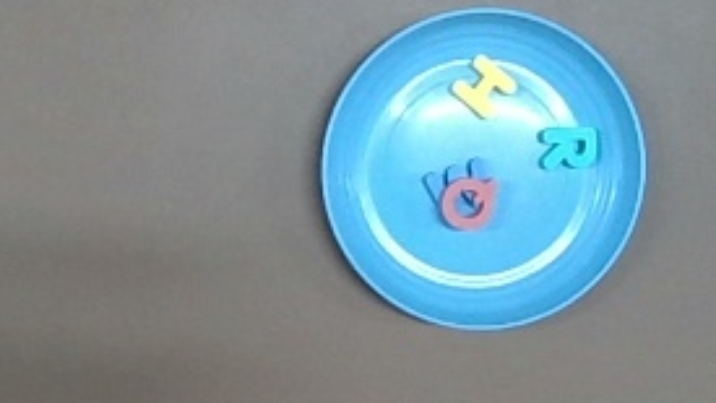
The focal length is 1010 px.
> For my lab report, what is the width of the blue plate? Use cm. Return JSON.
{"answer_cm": 19.7}
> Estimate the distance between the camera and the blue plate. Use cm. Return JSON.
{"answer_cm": 63.3}
